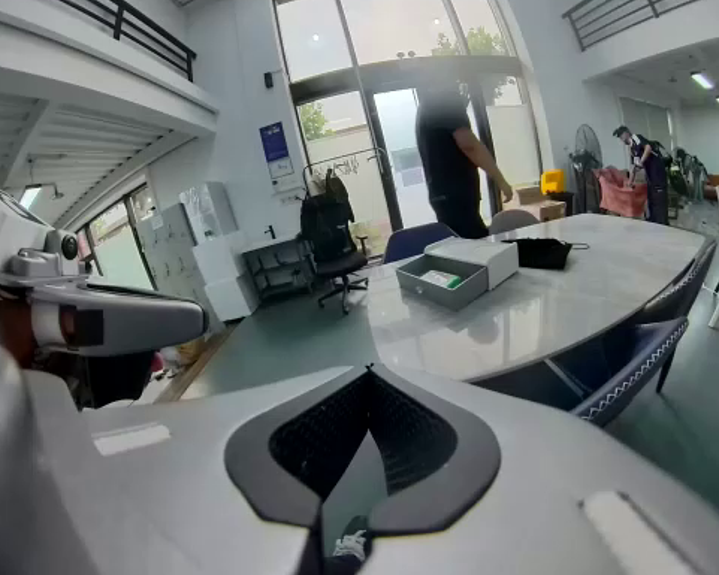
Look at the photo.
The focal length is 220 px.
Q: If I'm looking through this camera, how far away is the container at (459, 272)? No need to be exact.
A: 56 centimetres
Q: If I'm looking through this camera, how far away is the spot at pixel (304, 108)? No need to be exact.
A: 238 centimetres
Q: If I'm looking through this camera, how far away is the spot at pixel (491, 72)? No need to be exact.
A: 198 centimetres
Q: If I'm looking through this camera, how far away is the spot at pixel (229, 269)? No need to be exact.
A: 246 centimetres
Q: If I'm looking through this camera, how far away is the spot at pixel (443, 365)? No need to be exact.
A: 35 centimetres
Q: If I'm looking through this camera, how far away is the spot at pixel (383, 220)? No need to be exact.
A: 287 centimetres
